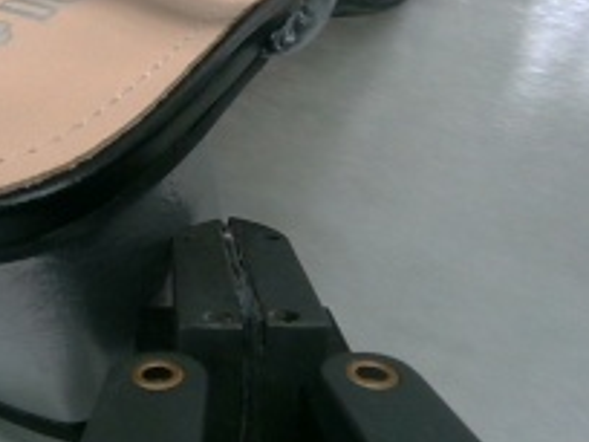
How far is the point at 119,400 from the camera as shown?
0.226 ft

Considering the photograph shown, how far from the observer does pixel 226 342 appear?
84 mm

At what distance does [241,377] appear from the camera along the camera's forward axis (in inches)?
3.37

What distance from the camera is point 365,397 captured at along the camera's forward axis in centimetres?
7.6
